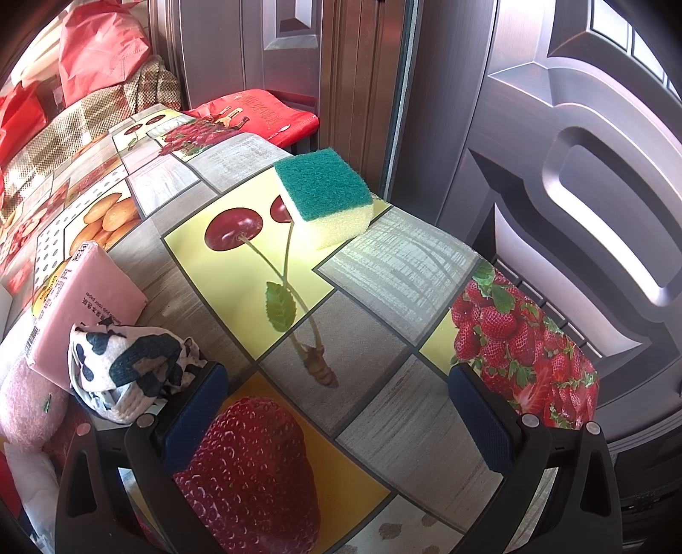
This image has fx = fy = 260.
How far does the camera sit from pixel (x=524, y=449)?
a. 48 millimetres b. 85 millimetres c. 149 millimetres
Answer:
a. 48 millimetres
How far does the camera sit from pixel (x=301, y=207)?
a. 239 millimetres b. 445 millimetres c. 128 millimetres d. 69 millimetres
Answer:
c. 128 millimetres
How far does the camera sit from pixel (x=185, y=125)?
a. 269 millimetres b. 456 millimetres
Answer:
a. 269 millimetres
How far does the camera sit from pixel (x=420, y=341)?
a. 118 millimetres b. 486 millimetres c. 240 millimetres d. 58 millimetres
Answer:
a. 118 millimetres
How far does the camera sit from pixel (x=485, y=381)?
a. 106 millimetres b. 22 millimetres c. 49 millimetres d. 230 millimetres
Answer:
a. 106 millimetres
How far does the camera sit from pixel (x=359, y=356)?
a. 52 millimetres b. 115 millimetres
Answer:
b. 115 millimetres
